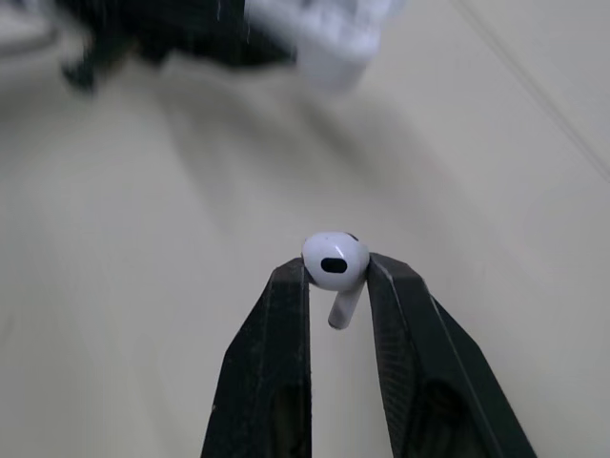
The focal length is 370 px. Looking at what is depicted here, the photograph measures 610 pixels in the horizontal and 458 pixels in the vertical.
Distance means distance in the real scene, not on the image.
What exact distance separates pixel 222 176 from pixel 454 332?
18.3cm

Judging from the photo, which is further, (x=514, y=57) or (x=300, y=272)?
(x=514, y=57)

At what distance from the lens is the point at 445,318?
71 millimetres

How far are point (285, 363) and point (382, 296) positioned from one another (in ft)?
0.100

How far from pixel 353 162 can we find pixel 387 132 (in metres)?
0.030

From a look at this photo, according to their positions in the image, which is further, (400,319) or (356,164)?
(356,164)

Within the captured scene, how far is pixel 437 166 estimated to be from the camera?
0.723 ft

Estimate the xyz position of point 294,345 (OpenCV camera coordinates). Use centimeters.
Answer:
(-0.2, 2.0, 6.5)

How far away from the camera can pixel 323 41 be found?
0.469 feet

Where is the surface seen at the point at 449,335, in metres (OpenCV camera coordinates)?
(0.025, 0.019, 0.066)

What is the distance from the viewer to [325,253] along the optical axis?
9.4 centimetres

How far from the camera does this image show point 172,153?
0.762ft

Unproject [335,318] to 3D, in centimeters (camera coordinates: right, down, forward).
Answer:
(0.9, 2.6, 11.3)

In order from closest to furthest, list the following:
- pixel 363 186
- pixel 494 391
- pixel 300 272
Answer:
pixel 494 391 → pixel 300 272 → pixel 363 186

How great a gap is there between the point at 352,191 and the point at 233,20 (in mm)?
108

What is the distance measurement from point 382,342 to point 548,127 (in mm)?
214

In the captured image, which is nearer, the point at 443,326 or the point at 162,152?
the point at 443,326

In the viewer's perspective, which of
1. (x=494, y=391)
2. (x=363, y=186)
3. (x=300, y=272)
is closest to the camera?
(x=494, y=391)

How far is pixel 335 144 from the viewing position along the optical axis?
0.748 feet

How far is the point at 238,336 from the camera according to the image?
0.072 metres

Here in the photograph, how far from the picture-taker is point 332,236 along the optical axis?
102 millimetres

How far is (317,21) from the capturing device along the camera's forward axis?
0.465 feet
